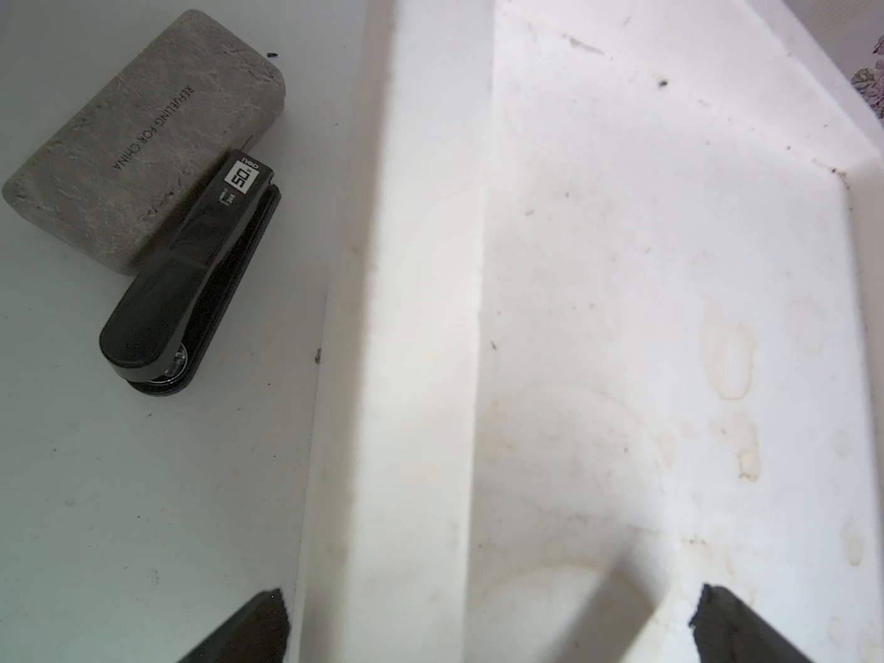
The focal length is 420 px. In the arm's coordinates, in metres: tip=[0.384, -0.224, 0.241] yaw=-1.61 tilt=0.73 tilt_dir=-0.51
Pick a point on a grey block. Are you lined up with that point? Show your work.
Grey block: pixel (106, 186)
Where the gripper would land, going straight down: (495, 611)
Error right in the picture ≈ -0.161 m
Error up in the picture ≈ 0.174 m
Picture right, in the arm's axes = (cos(yaw), sin(yaw)) = (cos(-1.61), sin(-1.61)) = (-0.039, -0.999)
Picture up, in the arm's axes = (-sin(yaw), cos(yaw)) = (0.999, -0.039)
Move = error right × picture right + error up × picture up = -0.161 × (-0.039, -0.999) + 0.174 × (0.999, -0.039) = (0.180, 0.154) m
Target = tip + move = (0.384, -0.224) + (0.180, 0.154) = (0.564, -0.070) m
Distance to move = √(0.180² + 0.154²) = 0.237 m
Lined up (within 0.02 m)? 0.237 ≥ 0.02, so no
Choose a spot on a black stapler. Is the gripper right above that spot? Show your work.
Black stapler: pixel (156, 336)
Where the gripper would land, going straight down: (495, 611)
Error right in the picture ≈ -0.122 m
Error up in the picture ≈ 0.089 m
Picture right, in the arm's axes = (cos(yaw), sin(yaw)) = (cos(-1.61), sin(-1.61)) = (-0.039, -0.999)
Picture up, in the arm's axes = (-sin(yaw), cos(yaw)) = (0.999, -0.039)
Move = error right × picture right + error up × picture up = -0.122 × (-0.039, -0.999) + 0.089 × (0.999, -0.039) = (0.094, 0.118) m
Target = tip + move = (0.384, -0.224) + (0.094, 0.118) = (0.478, -0.106) m
Distance to move = √(0.094² + 0.118²) = 0.151 m
Lined up (within 0.02 m)? 0.151 ≥ 0.02, so no
